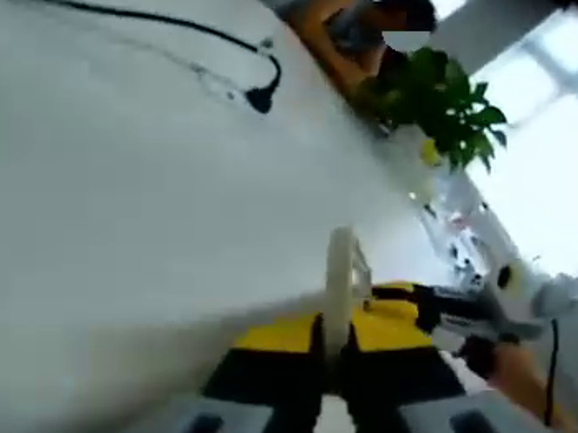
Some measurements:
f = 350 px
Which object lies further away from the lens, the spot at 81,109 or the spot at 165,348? the spot at 81,109
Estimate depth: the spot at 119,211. 6.9 in
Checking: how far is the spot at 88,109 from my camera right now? 7.4 in
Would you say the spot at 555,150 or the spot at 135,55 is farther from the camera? the spot at 555,150
